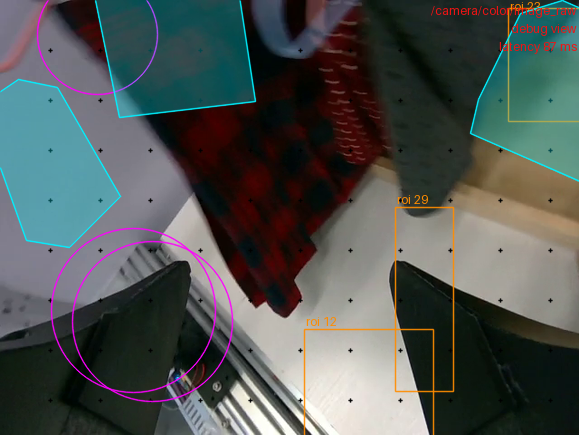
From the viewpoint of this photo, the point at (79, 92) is 595 mm away.
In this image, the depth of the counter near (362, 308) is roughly 509 mm.
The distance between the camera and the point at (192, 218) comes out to 755 mm.
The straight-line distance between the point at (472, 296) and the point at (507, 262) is 410 mm.
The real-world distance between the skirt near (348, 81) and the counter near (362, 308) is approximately 327 mm.
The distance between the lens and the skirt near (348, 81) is 292 mm.
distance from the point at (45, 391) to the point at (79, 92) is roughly 669 mm
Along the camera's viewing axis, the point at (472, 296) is 98 mm out.
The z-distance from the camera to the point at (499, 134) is 502 mm.
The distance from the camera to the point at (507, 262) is 443 mm.
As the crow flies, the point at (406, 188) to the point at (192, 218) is 532 mm.
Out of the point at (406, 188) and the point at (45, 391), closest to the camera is the point at (45, 391).
